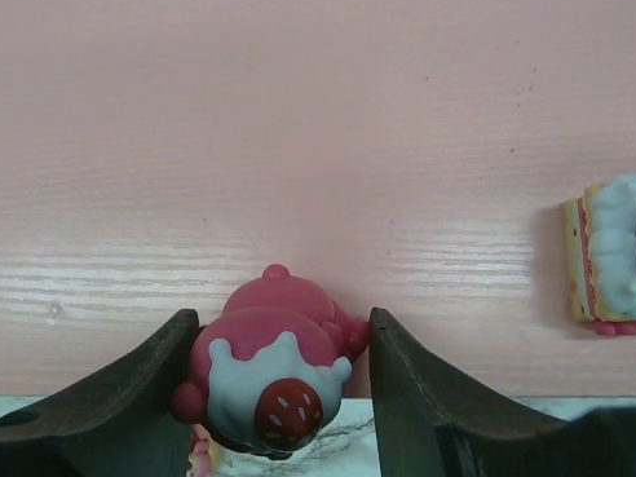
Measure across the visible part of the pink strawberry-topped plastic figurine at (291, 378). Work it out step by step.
Physical span ≈ 3.5 cm
Edges: (205, 327), (339, 407)
Span in pixels = √((339 − 205)² + (407 − 327)²) = 156 px
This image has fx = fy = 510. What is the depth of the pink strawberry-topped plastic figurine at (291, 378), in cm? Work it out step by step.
Distance = focal length × physical span / span in pixels = 510 × 3.5 / 156 = 11.4 cm
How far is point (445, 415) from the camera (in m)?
0.072
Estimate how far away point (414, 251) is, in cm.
16.1
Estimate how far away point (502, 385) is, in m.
0.152
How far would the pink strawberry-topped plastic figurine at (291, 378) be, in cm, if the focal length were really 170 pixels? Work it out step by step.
Distance = focal length × physical span / span in pixels = 170 × 3.5 / 156 = 3.8 cm
